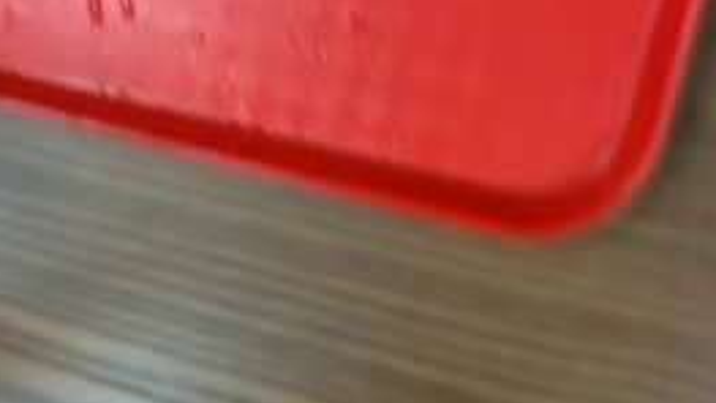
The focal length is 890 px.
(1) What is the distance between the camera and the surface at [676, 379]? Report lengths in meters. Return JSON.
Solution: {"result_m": 0.339}
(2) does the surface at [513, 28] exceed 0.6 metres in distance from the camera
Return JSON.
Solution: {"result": false}
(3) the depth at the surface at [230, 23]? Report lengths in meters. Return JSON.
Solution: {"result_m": 0.353}
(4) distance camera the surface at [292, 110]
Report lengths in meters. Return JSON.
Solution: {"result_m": 0.353}
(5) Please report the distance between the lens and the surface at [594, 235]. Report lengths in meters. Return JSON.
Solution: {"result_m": 0.337}
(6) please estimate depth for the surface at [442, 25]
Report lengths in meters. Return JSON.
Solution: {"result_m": 0.336}
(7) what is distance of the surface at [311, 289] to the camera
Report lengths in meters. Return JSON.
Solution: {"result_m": 0.363}
